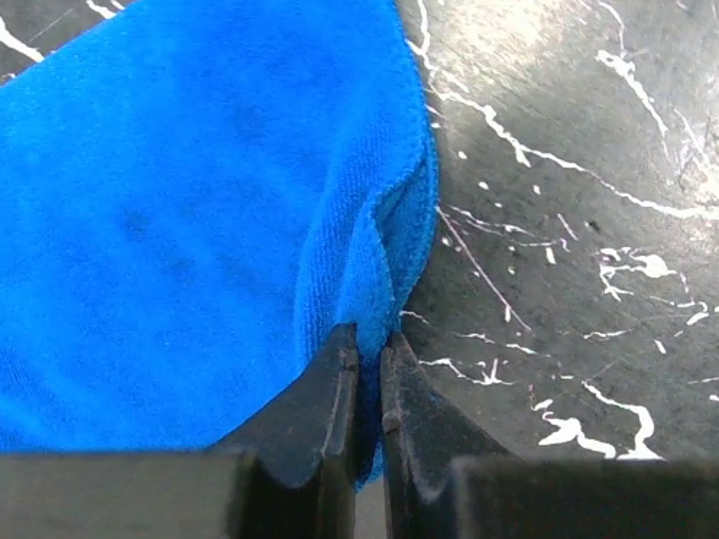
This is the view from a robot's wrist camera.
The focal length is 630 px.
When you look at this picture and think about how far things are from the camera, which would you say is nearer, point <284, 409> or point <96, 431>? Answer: Point <284, 409>
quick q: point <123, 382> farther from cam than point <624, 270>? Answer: Yes
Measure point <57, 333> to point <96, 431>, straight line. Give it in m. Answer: Approx. 0.036 m
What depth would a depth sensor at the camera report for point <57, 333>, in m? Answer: Approx. 0.212 m
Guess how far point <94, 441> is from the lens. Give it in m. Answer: Approx. 0.218 m
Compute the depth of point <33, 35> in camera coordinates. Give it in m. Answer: Approx. 0.198 m
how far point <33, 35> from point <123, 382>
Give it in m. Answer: Approx. 0.115 m
